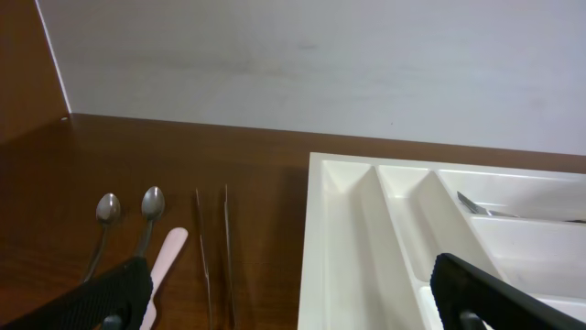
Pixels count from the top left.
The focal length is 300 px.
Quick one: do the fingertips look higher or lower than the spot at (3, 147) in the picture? lower
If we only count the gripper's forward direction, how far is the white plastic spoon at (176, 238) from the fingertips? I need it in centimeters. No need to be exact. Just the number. 19
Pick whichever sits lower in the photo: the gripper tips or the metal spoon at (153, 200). the gripper tips
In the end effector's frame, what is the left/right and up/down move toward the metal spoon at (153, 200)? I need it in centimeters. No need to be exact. left: 18; down: 13
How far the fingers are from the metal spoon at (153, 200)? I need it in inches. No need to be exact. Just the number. 13
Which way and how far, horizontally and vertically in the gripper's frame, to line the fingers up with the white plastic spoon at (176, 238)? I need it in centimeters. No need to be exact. left: 13; down: 15
